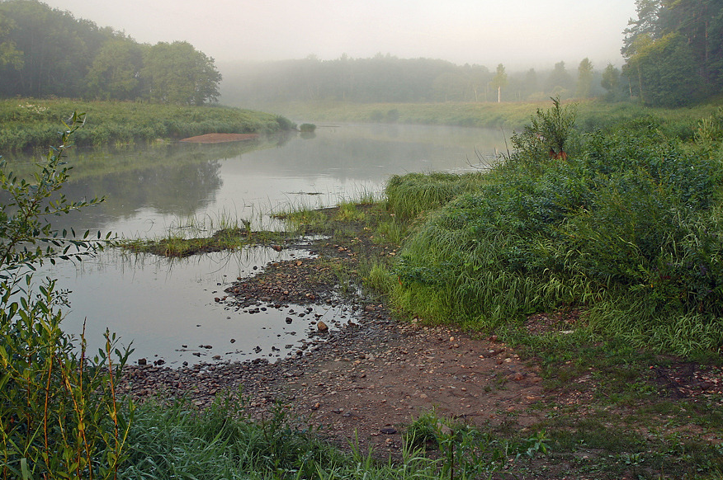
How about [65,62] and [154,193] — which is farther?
[65,62]

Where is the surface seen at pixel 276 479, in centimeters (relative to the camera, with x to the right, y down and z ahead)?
(-34, 95, 216)

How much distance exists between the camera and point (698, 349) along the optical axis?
372 cm

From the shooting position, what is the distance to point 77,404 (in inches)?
62.6

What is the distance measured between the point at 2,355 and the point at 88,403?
12.3 inches

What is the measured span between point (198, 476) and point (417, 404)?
1.86 meters

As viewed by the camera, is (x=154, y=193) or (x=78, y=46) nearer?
(x=154, y=193)

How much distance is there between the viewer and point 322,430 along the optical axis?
340cm

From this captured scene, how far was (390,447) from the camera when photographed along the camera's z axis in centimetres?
308

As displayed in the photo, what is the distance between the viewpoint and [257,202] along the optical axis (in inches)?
486

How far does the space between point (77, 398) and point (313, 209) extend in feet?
32.6

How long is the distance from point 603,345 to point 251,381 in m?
2.72

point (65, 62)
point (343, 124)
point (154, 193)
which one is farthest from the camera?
point (343, 124)

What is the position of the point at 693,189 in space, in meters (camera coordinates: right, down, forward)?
(3.23, -0.50, 5.31)

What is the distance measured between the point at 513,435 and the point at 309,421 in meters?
1.29

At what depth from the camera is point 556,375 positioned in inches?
151

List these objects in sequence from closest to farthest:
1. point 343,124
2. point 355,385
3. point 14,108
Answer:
1. point 355,385
2. point 14,108
3. point 343,124

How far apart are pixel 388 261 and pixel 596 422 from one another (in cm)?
444

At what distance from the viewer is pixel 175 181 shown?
611 inches

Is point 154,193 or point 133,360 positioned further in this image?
point 154,193

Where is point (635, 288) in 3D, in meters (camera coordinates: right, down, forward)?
(2.15, 0.38, 4.30)

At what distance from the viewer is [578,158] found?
6.66 meters

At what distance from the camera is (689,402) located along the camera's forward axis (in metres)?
3.14
